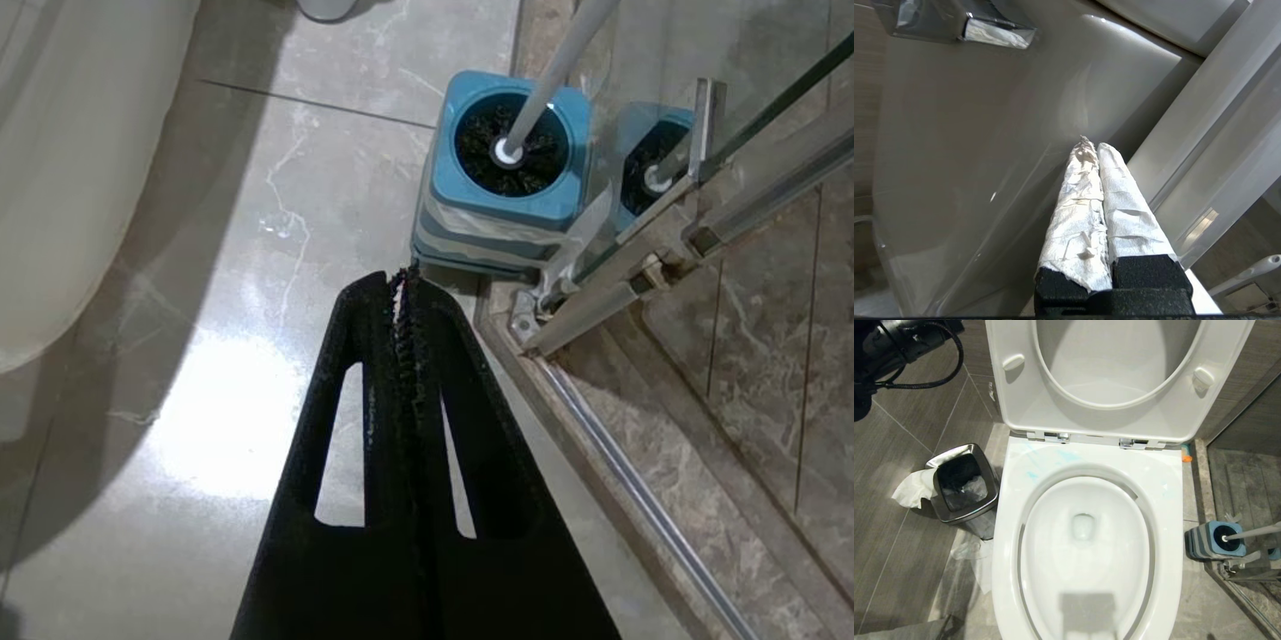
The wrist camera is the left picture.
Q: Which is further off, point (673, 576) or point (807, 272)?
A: point (807, 272)
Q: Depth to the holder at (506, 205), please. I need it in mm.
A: 513 mm
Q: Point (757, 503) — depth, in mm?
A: 601 mm
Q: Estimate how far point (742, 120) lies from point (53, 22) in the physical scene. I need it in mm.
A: 304 mm
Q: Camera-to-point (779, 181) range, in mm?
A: 306 mm
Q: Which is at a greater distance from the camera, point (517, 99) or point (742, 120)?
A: point (517, 99)
